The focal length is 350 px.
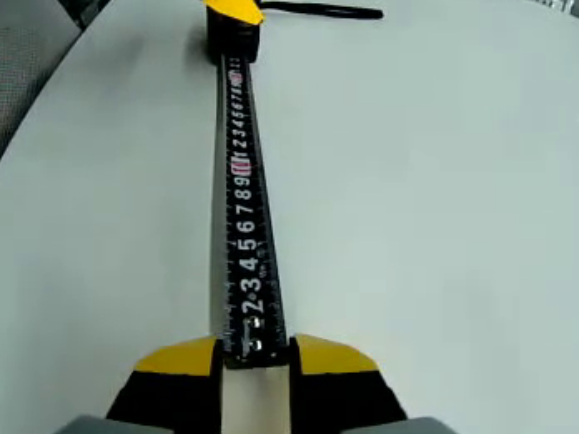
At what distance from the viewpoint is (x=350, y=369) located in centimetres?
8.9

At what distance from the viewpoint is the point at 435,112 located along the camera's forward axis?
9.98 inches

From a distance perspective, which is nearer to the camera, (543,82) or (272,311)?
(272,311)

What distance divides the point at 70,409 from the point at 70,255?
3.25 inches

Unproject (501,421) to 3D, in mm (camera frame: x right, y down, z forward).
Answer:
(100, 99, 123)

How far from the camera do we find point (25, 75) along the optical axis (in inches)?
10.32

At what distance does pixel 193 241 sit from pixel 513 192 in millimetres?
207

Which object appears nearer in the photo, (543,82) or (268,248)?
(268,248)

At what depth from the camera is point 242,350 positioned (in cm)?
12.3

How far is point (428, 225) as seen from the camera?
18.8 centimetres

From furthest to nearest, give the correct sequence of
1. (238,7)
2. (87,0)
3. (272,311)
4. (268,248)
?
(87,0) → (238,7) → (268,248) → (272,311)

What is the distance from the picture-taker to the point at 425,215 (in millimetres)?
193

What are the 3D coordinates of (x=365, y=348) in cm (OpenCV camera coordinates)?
(3.4, 5.9, 14.7)

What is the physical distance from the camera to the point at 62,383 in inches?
4.80

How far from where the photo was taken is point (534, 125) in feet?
0.848

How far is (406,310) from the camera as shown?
15.8cm

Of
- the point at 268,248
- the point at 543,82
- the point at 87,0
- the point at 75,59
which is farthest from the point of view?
the point at 87,0

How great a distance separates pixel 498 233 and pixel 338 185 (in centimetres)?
10.3

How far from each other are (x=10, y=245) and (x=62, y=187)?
5.1 cm

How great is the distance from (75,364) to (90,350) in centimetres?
1.1

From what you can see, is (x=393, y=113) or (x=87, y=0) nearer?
(x=393, y=113)

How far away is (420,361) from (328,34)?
312mm

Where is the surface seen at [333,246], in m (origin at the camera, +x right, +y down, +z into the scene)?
(0.022, 0.015, 0.178)
